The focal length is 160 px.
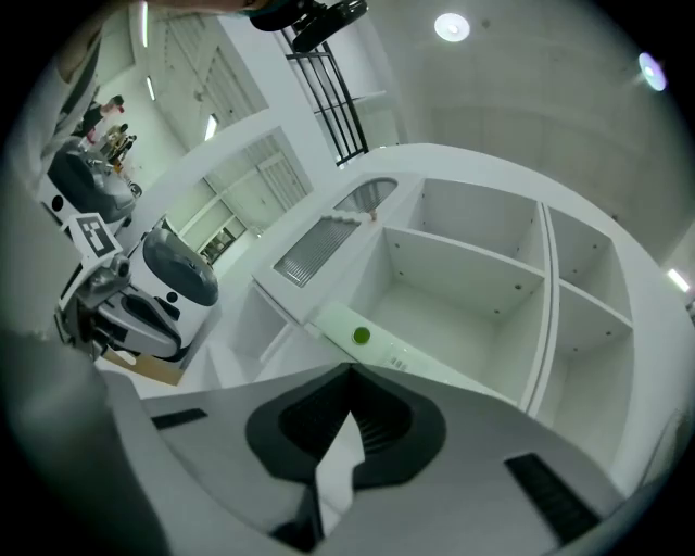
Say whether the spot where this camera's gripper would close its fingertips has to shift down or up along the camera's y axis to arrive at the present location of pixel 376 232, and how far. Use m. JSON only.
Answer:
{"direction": "up", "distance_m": 0.171}

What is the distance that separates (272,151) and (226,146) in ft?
2.481

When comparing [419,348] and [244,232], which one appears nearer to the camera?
[419,348]

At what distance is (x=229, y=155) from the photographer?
101.0cm

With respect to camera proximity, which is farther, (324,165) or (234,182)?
(234,182)

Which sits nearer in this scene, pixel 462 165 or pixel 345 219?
pixel 345 219

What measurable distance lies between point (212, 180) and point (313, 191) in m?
4.051

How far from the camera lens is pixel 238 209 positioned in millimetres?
3785

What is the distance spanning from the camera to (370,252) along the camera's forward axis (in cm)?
41.1

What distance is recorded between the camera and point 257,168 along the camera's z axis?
1.987 metres

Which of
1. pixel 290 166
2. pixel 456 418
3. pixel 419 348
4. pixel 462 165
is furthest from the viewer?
pixel 290 166

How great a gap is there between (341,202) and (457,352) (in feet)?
2.008

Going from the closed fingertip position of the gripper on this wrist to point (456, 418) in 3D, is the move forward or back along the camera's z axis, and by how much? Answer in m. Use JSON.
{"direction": "back", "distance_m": 0.062}

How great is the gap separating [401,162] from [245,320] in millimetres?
1805

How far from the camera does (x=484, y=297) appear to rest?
35.3 cm

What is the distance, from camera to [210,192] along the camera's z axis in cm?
334.4

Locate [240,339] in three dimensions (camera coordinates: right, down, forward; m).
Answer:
(-0.382, 0.207, 0.489)

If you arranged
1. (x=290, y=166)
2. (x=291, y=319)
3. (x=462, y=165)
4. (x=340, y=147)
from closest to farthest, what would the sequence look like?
(x=291, y=319) < (x=462, y=165) < (x=290, y=166) < (x=340, y=147)

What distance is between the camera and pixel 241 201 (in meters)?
3.414

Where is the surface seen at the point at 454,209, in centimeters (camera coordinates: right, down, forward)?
(38.3, -26.2, 52.1)

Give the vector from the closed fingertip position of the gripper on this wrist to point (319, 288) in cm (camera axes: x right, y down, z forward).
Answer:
(-5.9, -3.5, 24.0)

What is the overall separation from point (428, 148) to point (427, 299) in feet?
6.581

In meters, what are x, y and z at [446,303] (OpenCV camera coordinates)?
(0.302, 0.075, 0.471)

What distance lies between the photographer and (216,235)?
4.087 m

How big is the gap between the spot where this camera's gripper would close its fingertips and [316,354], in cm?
32.3

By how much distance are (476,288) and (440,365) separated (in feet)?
0.922

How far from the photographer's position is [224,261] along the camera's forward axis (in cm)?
433.5
